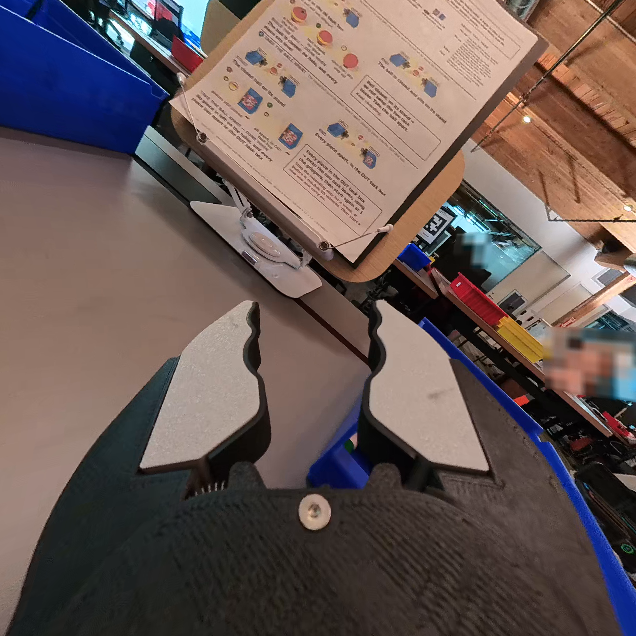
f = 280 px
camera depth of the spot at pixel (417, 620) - 3.9 centimeters
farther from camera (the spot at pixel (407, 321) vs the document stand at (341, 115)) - The document stand at (341, 115)
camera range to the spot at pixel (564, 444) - 432.9 centimeters
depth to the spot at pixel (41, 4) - 37.1 centimeters
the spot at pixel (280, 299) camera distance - 39.6 centimeters
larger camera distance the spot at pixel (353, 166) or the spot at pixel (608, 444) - The spot at pixel (608, 444)
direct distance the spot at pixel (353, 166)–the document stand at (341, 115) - 6.6 centimeters
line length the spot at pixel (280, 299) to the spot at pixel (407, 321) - 30.0 centimeters
